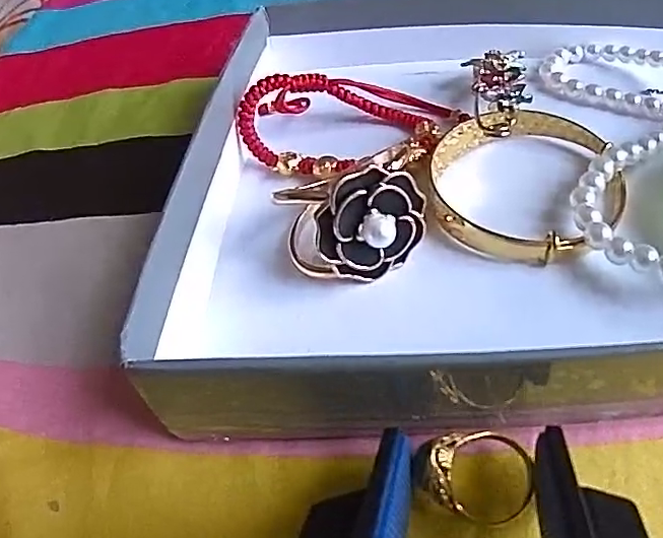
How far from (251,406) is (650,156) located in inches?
5.55

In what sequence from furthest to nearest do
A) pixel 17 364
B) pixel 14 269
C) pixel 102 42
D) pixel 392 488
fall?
1. pixel 102 42
2. pixel 14 269
3. pixel 17 364
4. pixel 392 488

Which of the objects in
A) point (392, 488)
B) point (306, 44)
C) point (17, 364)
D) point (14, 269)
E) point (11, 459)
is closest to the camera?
point (392, 488)

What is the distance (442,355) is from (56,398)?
112 millimetres

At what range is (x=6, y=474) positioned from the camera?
14.7 cm

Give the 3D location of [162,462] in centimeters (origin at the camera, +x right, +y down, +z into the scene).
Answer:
(-4.2, 4.5, 14.3)

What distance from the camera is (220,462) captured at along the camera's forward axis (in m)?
0.140

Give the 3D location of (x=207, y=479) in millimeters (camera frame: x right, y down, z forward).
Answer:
(-30, 48, 138)

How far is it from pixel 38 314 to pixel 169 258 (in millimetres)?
67

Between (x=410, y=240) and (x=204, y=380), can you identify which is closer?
(x=204, y=380)

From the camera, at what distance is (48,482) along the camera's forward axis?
14.4 cm

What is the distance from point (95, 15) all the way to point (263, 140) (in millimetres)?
229

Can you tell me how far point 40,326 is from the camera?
7.15 inches

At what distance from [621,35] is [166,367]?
21.5cm

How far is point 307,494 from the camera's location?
131 millimetres

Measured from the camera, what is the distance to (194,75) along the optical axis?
27.2cm

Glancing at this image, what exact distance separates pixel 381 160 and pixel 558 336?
78 mm

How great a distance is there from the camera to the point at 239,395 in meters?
0.124

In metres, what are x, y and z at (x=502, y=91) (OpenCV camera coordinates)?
(0.054, -0.059, 0.195)

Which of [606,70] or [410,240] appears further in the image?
[606,70]

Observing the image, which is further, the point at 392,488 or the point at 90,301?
the point at 90,301

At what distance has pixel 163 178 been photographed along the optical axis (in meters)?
0.221

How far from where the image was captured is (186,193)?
0.165 m
